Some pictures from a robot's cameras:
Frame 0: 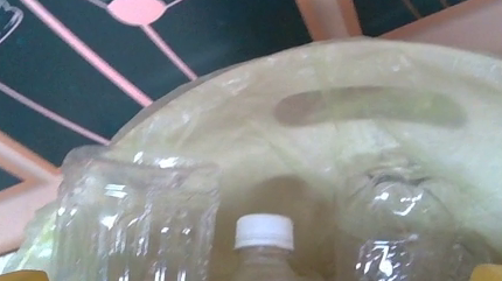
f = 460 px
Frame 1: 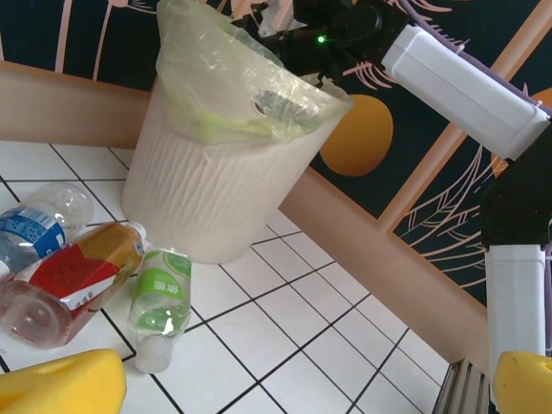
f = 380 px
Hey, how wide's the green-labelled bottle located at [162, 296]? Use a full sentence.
The green-labelled bottle located at [162, 296] is approximately 6.2 centimetres in width.
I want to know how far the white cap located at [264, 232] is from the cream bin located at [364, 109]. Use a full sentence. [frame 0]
A straight line from the white cap located at [264, 232] to the cream bin located at [364, 109] would be 7.7 centimetres long.
